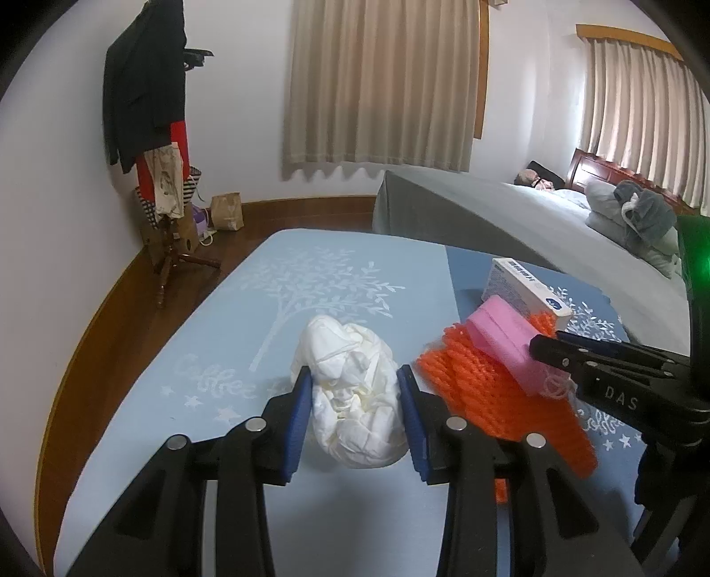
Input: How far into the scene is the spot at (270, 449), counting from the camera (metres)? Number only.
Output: 0.069
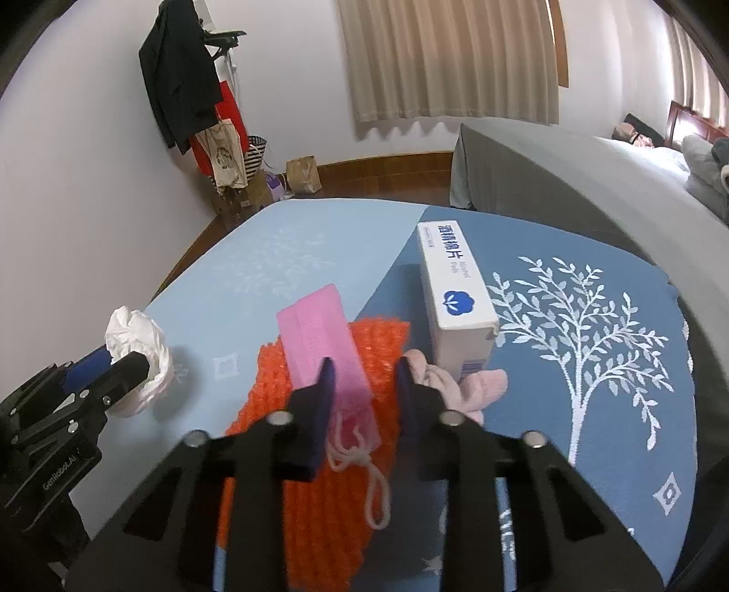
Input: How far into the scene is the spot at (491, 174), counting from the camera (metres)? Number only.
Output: 1.030
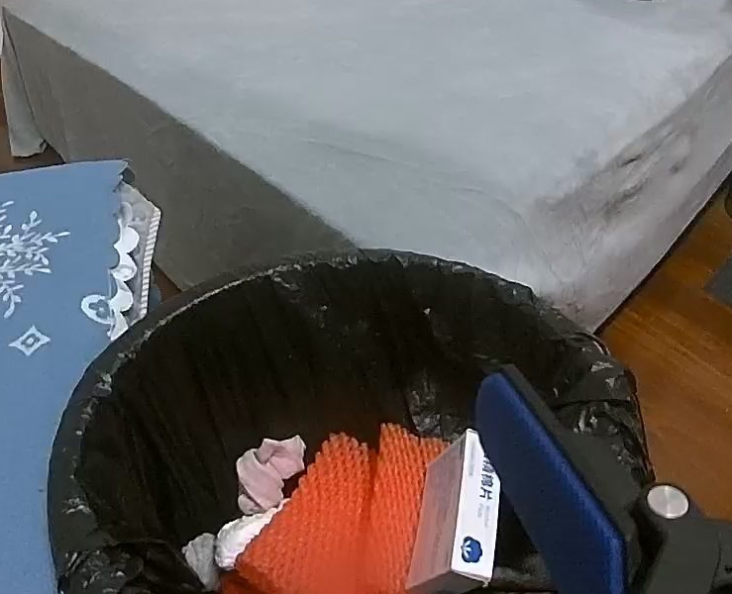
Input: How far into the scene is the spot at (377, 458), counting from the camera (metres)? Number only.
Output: 0.423
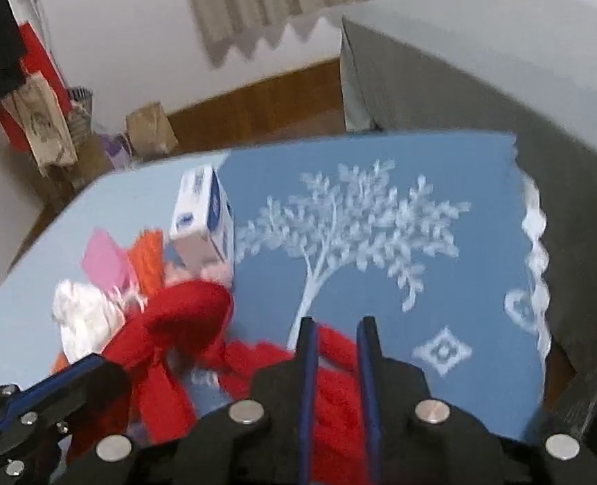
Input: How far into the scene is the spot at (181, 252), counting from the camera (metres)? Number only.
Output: 0.311
